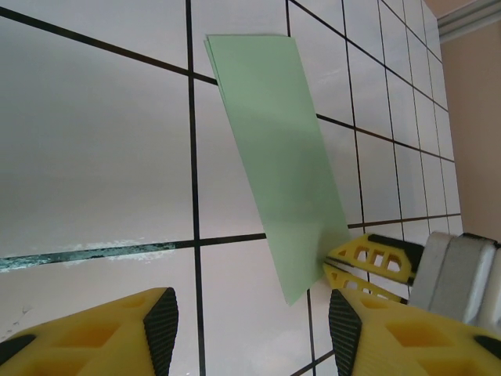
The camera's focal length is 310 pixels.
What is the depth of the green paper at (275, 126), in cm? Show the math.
True span ≈ 19.3 cm
Endpoints: (247, 35), (322, 273)
Span in pixels = √((322 - 247)² + (273 - 35)²) = 250 px
Depth = focal length × true span / span in pixels = 310 × 19.3 / 250 = 23.9 cm
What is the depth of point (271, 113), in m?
0.232
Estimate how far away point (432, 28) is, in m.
0.596
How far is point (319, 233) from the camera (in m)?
0.258
